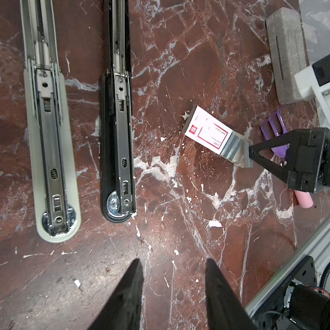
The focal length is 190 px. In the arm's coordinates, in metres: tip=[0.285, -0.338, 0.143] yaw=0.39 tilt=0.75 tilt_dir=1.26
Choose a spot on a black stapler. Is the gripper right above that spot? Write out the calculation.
Black stapler: pixel (120, 128)
Spot straight below the gripper: (111, 223)
Offset right in the image ≈ 0.000 m
Offset up in the image ≈ 0.093 m
Image right, in the arm's axes = (cos(yaw), sin(yaw)) = (cos(0.39), sin(0.39)) = (0.925, 0.380)
Image up, in the arm's axes = (-sin(yaw), cos(yaw)) = (-0.380, 0.925)
Move = offset right × image right + offset up × image up = 0.000 × (0.925, 0.380) + 0.093 × (-0.380, 0.925) = (-0.035, 0.086) m
New position = tip + move = (0.285, -0.338) + (-0.035, 0.086) = (0.250, -0.252) m
Length of the move = √((-0.035)² + 0.086²) = 0.093 m
Lined up (within 0.02 m)? 0.093 ≥ 0.02, so no
